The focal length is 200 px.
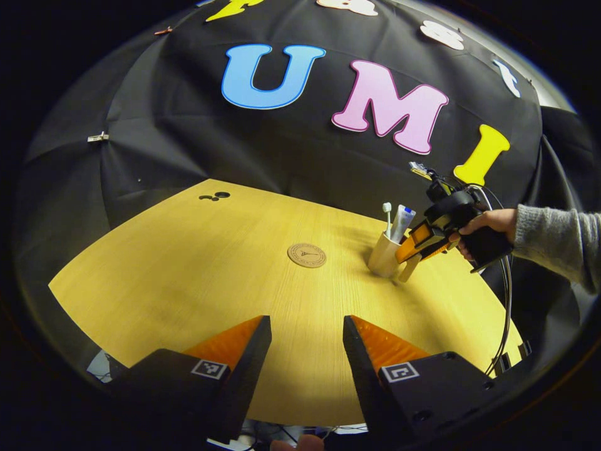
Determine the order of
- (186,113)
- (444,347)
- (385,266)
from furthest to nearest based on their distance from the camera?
(186,113), (385,266), (444,347)

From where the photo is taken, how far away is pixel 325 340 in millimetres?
248

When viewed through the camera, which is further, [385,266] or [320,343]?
[385,266]

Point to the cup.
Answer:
(383, 255)

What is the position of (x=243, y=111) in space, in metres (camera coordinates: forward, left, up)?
(0.543, 0.194, 0.424)

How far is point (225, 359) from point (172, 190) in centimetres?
81.5

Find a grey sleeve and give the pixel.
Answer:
(562, 241)

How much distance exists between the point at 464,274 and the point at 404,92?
0.725 metres

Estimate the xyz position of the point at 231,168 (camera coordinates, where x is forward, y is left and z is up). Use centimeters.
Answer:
(72.1, 26.9, 25.3)

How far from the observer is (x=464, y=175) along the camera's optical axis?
557 mm

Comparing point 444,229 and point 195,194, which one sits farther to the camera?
point 195,194

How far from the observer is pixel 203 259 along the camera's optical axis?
0.354m

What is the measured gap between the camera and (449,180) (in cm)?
59.4

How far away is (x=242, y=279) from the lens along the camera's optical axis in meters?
0.336

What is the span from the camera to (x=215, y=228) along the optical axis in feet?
1.522

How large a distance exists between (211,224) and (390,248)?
1.408ft

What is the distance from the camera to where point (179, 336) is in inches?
7.64

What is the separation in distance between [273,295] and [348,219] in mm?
474

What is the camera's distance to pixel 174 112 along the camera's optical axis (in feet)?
1.667
